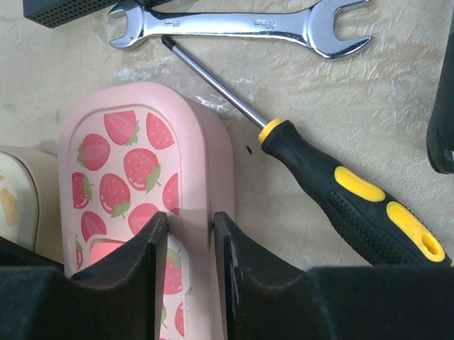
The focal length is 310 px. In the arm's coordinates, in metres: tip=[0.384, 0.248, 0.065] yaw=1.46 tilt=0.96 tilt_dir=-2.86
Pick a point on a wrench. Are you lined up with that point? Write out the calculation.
Wrench: pixel (303, 27)
Going straight down, the gripper lands at: (190, 228)
Gap right in the image ≈ 0.048 m
Gap up in the image ≈ 0.105 m
Image right, in the arm's axes = (cos(yaw), sin(yaw)) = (cos(1.46), sin(1.46)) = (0.111, 0.994)
Image up, in the arm's axes = (-sin(yaw), cos(yaw)) = (-0.994, 0.111)
Move = gap right · image right + gap up · image up = 0.048 · (0.111, 0.994) + 0.105 · (-0.994, 0.111) = (-0.099, 0.059) m
Goal = tip + move = (0.384, 0.248) + (-0.099, 0.059) = (0.285, 0.307) m
Length of the move = √((-0.099)² + 0.059²) = 0.115 m
Lined up (within 0.02 m)? 0.115 ≥ 0.02, so no
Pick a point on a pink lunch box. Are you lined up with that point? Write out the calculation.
Pink lunch box: pixel (146, 157)
Going straight down, the gripper lands at: (190, 228)
Gap right in the image ≈ -0.022 m
Gap up in the image ≈ 0.035 m
Image right, in the arm's axes = (cos(yaw), sin(yaw)) = (cos(1.46), sin(1.46)) = (0.111, 0.994)
Image up, in the arm's axes = (-sin(yaw), cos(yaw)) = (-0.994, 0.111)
Move = gap right · image right + gap up · image up = -0.022 · (0.111, 0.994) + 0.035 · (-0.994, 0.111) = (-0.037, -0.018) m
Goal = tip + move = (0.384, 0.248) + (-0.037, -0.018) = (0.347, 0.230) m
Length of the move = √((-0.037)² + (-0.018)²) = 0.041 m
Lined up (within 0.02 m)? 0.041 ≥ 0.02, so no
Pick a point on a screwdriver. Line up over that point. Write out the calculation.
Screwdriver: pixel (376, 224)
Going straight down, the gripper lands at: (190, 228)
Gap right in the image ≈ 0.078 m
Gap up in the image ≈ 0.004 m
Image right, in the arm's axes = (cos(yaw), sin(yaw)) = (cos(1.46), sin(1.46)) = (0.111, 0.994)
Image up, in the arm's axes = (-sin(yaw), cos(yaw)) = (-0.994, 0.111)
Move = gap right · image right + gap up · image up = 0.078 · (0.111, 0.994) + 0.004 · (-0.994, 0.111) = (0.005, 0.078) m
Goal = tip + move = (0.384, 0.248) + (0.005, 0.078) = (0.389, 0.326) m
Length of the move = √(0.005² + 0.078²) = 0.078 m
Already lined up (within 0.02 m)? 0.078 ≥ 0.02, so no
